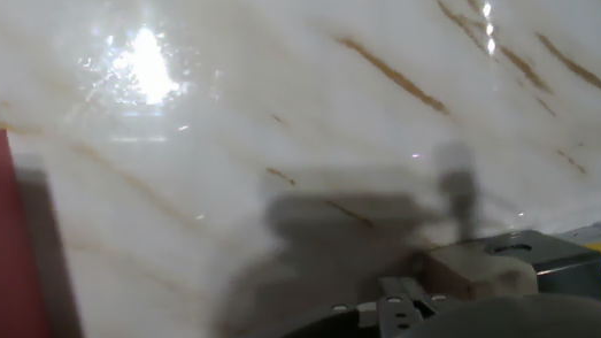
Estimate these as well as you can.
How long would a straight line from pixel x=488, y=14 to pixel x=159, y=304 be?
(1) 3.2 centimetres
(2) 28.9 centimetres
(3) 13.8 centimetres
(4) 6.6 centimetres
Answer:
2
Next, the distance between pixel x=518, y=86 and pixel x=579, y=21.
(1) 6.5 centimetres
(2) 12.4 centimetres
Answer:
1
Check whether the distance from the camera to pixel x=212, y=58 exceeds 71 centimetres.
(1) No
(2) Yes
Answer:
1
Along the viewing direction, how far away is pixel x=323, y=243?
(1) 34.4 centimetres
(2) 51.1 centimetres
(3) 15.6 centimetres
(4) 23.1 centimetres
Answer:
1
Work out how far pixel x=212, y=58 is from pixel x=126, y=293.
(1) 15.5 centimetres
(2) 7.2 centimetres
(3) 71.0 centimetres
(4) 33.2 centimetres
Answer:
1
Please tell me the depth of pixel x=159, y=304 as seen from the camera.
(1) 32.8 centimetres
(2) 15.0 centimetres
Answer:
1
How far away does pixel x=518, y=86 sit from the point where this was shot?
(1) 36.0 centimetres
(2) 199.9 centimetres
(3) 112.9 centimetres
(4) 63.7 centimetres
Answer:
1
